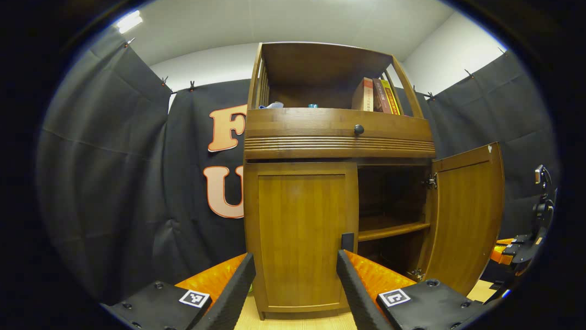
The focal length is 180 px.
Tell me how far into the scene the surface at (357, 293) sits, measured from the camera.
7.2 cm
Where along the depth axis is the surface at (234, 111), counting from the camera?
101.1 cm
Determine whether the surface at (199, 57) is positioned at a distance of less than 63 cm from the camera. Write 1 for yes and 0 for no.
0
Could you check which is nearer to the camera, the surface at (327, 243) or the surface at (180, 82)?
The surface at (327, 243)
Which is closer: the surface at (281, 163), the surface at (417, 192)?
The surface at (281, 163)
